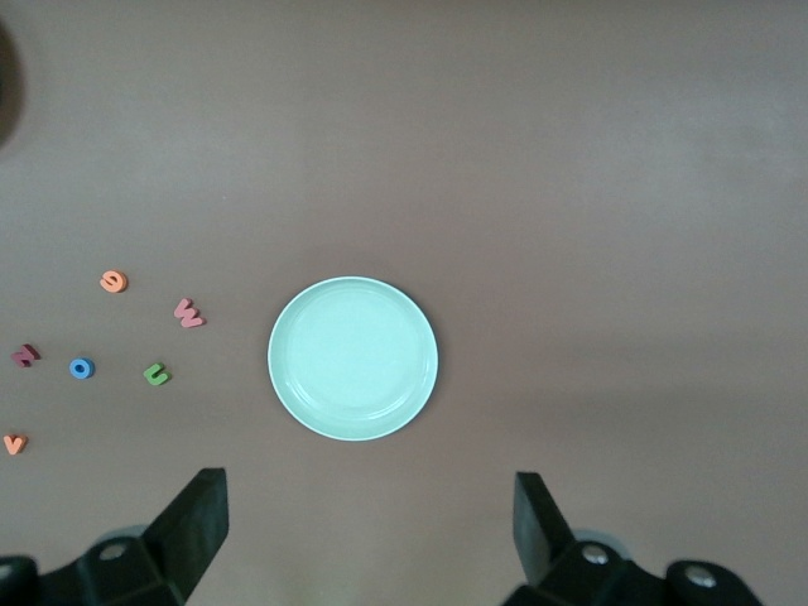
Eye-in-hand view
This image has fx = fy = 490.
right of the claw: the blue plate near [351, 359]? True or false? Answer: False.
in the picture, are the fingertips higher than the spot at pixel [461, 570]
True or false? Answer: True.
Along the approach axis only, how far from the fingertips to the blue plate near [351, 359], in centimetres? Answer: 42.4 centimetres.
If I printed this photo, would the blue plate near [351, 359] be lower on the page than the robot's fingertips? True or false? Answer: False.
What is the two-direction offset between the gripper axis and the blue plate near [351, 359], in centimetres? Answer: 5.2 centimetres left and 5.5 centimetres down.
